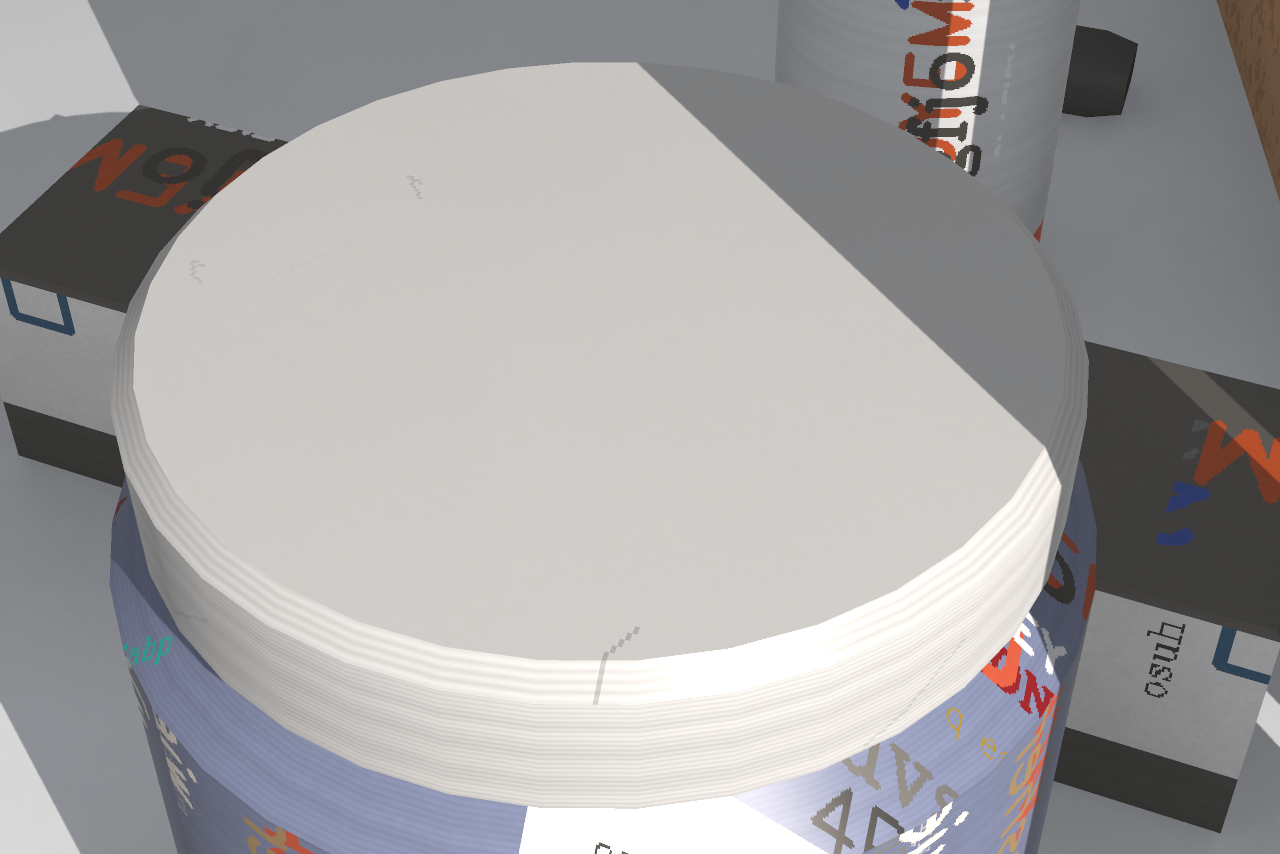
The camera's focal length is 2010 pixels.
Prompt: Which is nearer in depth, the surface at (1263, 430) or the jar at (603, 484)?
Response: Depth-wise, of the surface at (1263, 430) and the jar at (603, 484), the nearer is the jar at (603, 484).

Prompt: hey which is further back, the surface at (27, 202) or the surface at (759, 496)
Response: When the surface at (27, 202) and the surface at (759, 496) are compared by camera distance, the farther is the surface at (27, 202).

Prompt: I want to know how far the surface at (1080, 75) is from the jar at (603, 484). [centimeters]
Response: From the surface at (1080, 75) to the jar at (603, 484) it is 25.0 cm.

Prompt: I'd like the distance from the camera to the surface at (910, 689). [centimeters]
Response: In camera coordinates, the surface at (910, 689) has a depth of 13.9 cm.

